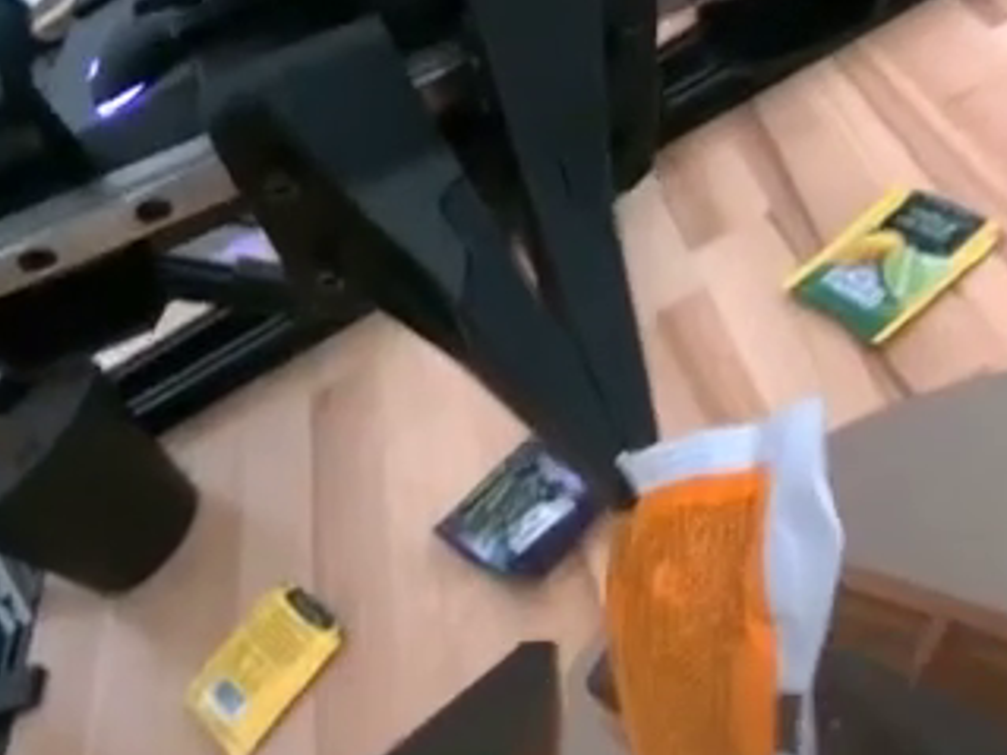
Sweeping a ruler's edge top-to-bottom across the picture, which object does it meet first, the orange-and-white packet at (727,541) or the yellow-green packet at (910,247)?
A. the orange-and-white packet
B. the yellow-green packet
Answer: B.
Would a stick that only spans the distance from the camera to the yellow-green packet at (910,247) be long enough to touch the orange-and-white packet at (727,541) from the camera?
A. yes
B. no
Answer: A.
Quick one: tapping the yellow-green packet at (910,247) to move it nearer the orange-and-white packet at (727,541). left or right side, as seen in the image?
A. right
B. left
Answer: A.
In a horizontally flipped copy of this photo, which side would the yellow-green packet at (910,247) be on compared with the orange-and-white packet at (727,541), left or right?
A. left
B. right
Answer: A.
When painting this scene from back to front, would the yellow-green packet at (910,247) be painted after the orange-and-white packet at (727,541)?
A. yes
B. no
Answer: B.
